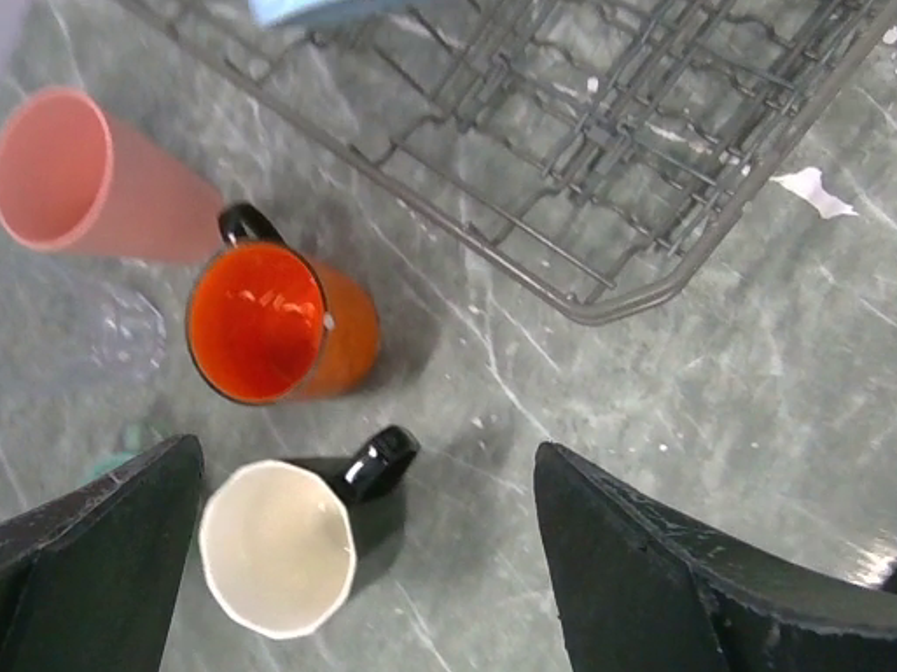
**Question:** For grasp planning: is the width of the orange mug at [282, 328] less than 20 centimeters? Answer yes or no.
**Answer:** Yes.

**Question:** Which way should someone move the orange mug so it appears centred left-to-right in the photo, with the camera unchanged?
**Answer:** Right.

